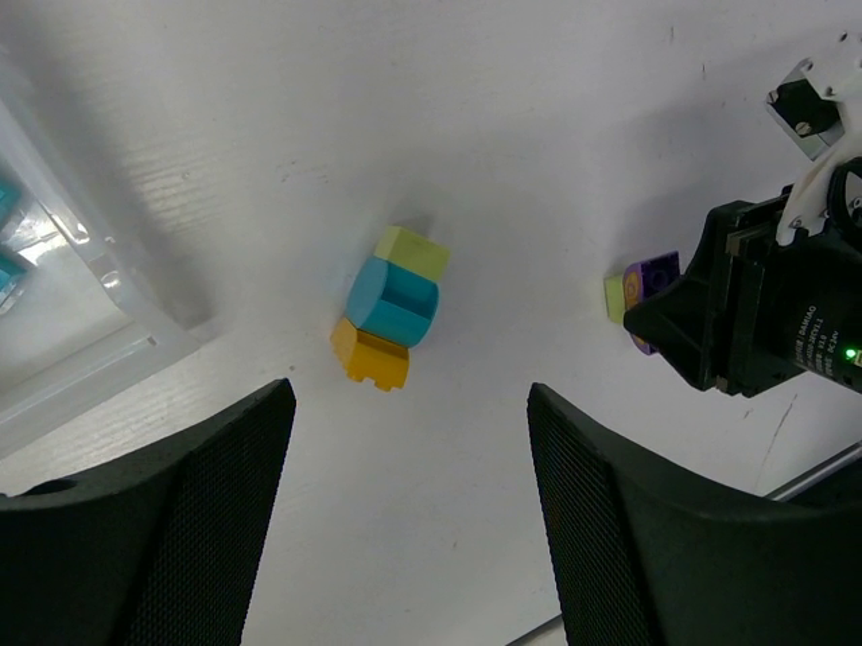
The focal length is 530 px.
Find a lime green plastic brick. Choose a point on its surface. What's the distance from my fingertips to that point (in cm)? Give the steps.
Where the fingertips would meet: at (408, 389), depth ≈ 14.9 cm
Lime green plastic brick: at (402, 248), depth ≈ 27.4 cm
Ahead = object depth − fingertip depth = 27.4 − 14.9 = 12.5 cm
Right of the fingertips ≈ -0.8 cm
Down from the fingertips ≈ -5.8 cm
Distance = √(ahead² + right² + down²) = √(12.5² + (-0.8)² + (-5.8)²) = 13.8 cm
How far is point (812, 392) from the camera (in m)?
0.46
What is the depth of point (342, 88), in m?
0.29
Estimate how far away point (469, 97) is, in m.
0.31
